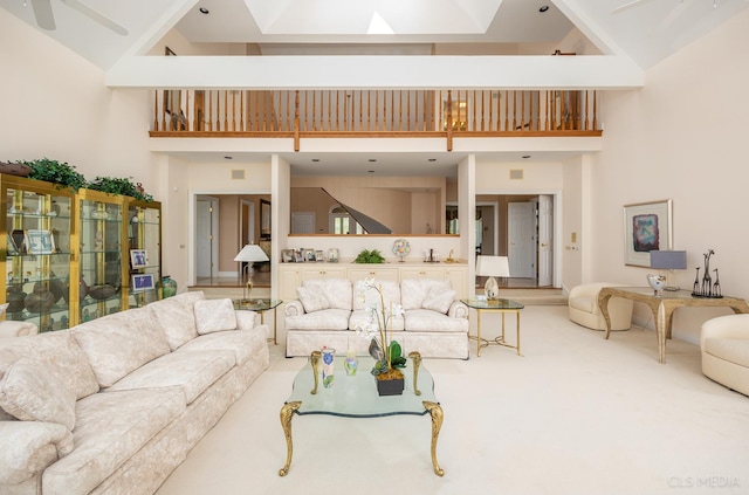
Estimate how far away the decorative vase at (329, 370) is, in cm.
251.0
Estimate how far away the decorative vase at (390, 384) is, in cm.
226.0
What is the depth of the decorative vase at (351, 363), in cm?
260.5
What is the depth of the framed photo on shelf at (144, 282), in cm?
546.1
